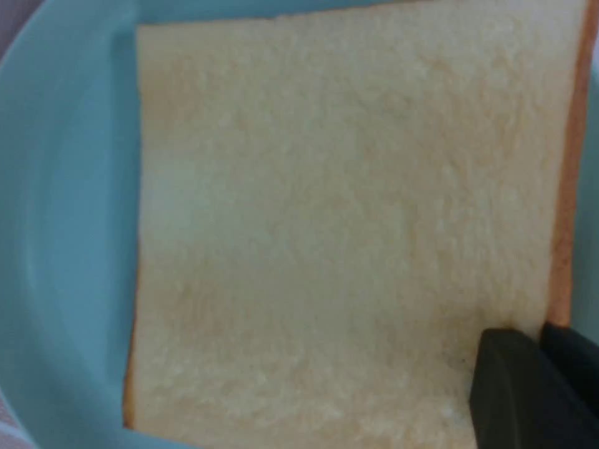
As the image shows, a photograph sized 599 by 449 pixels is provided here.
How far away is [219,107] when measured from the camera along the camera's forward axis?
15.2cm

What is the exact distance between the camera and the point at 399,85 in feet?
0.435

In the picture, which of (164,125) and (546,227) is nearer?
(546,227)

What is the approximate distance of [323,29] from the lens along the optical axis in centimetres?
14.1

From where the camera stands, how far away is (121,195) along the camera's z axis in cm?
18.6

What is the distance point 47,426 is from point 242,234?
3.78 inches

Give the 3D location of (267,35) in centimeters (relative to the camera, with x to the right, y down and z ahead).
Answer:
(-0.8, -4.9, 14.7)

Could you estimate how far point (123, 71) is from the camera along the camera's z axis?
0.185 meters

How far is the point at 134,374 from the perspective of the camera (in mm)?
156

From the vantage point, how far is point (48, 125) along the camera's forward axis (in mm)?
185

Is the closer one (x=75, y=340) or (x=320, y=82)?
(x=320, y=82)

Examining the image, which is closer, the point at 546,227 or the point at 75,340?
the point at 546,227

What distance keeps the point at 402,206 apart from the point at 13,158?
0.129 metres

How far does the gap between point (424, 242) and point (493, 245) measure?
1.5cm

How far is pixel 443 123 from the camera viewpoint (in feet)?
0.419

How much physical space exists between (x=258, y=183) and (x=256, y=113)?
18mm

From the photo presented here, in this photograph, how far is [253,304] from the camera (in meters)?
0.144

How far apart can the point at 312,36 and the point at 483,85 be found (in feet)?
0.146

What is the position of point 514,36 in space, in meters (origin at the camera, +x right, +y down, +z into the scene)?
(0.047, -0.041, 0.123)

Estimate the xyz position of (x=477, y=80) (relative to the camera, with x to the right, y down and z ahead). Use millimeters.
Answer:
(39, -32, 125)

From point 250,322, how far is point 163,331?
0.027m
